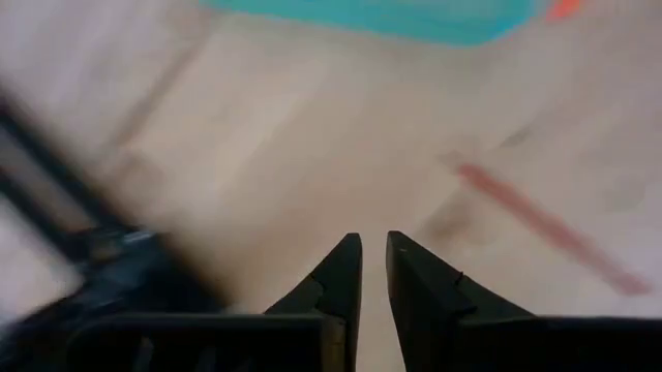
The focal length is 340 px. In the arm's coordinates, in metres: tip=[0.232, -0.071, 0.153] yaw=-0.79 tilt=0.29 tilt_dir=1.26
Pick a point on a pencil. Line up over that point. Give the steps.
Pencil: pixel (543, 227)
Spot straight below the gripper: (375, 193)
Error right in the picture ~ 0.130 m
Error up in the picture ~ -0.025 m
Picture right, in the arm's axes = (cos(yaw), sin(yaw)) = (cos(-0.79), sin(-0.79)) = (0.704, -0.710)
Picture up, in the arm's axes = (-sin(yaw), cos(yaw)) = (0.710, 0.704)
Move = error right * picture right + error up * picture up = 0.130 * (0.704, -0.710) + (-0.025) * (0.710, 0.704) = (0.074, -0.110) m
Target = tip + move = (0.232, -0.071) + (0.074, -0.110) = (0.306, -0.181) m
Distance to move = sqrt(0.074**2 + (-0.110)**2) = 0.133 m
Already lined up (within 0.02 m)? 0.133 >= 0.02, so no
